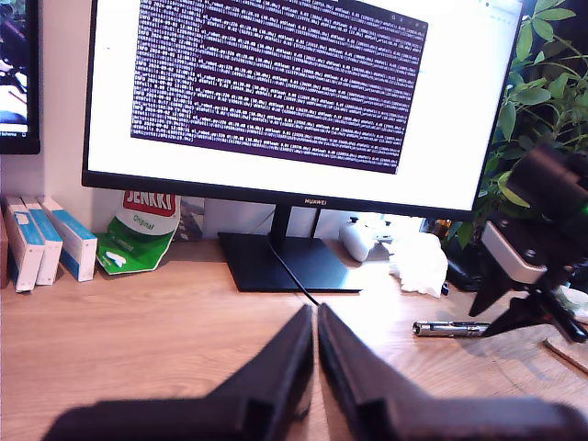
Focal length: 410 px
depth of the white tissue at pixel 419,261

66.6 centimetres

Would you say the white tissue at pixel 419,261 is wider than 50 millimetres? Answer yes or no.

Yes

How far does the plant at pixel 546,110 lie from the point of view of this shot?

77.3 centimetres

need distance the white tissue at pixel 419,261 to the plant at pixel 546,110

39.3 centimetres

